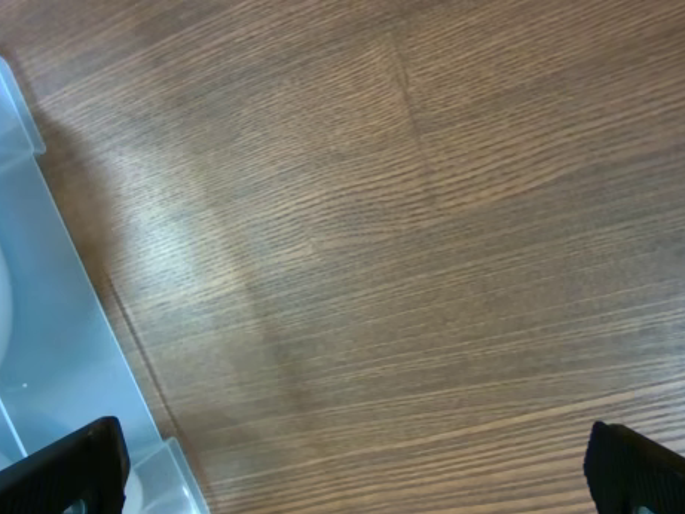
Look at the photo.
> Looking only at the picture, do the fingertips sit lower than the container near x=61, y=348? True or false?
true
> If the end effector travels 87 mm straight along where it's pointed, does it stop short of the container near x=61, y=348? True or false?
true
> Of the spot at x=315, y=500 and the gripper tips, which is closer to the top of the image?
the gripper tips
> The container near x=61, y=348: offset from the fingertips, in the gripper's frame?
left: 206 mm, down: 111 mm and forward: 194 mm
